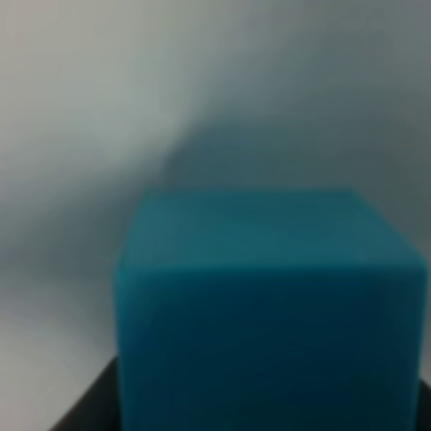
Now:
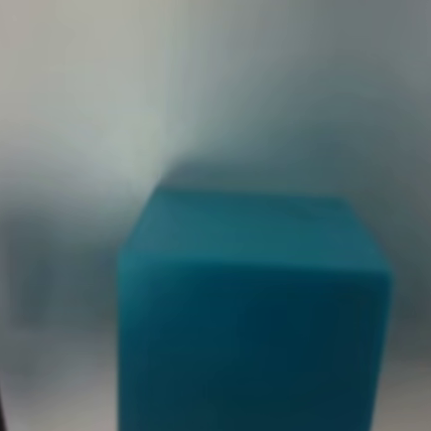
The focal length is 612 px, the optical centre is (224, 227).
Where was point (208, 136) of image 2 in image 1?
[174, 96]
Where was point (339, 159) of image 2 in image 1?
[305, 109]
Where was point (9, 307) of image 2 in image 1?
out of view
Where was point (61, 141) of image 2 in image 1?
[31, 111]
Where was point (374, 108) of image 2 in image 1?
[334, 55]
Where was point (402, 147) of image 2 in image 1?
[365, 93]
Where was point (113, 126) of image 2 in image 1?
[80, 93]
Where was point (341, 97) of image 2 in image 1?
[302, 46]
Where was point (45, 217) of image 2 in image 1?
[23, 187]
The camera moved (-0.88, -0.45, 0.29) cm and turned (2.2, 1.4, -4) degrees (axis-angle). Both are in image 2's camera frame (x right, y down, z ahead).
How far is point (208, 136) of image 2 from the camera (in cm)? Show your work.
Same point in image 1: (174, 96)
Lens distortion: small
Without the rotation = (174, 96) rotated by (-2.2, -1.4, 4) degrees = (168, 116)
Disparity in x = 168 - 208 = -40 px
Pixels from centre = 168 - 224 = -56 px
Depth = (focal length * move right - pixels from centre * move ahead) / disparity = (612 * (-0.88) - (-56) * 0.29) / (-40) = (-538.56 - (-16.24)) / (-40) = -522.32 / (-40) = 13.1 cm
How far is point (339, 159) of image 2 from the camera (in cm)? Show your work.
Same point in image 1: (305, 109)
Lens distortion: small
Without the rotation = (305, 109) rotated by (-2.2, -1.4, 4) degrees = (297, 139)
Disparity in x = 297 - 339 = -42 px
Pixels from centre = 297 - 224 = 73 px
Depth = (focal length * move right - pixels from centre * move ahead) / disparity = (612 * (-0.88) - 73 * 0.29) / (-42) = (-538.56 - 21.17) / (-42) = -559.73 / (-42) = 13.3 cm
